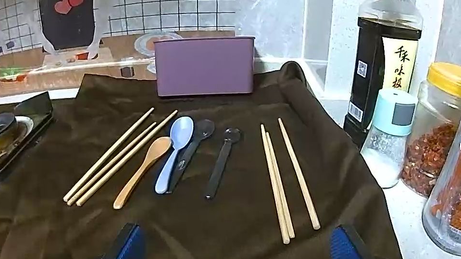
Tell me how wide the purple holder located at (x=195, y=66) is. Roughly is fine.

0.10 meters

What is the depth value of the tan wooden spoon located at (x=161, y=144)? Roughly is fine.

0.41 meters

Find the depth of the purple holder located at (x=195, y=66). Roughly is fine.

0.52 meters

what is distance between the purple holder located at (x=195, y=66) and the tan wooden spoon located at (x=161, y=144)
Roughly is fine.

0.19 meters

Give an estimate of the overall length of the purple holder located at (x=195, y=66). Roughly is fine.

0.18 meters

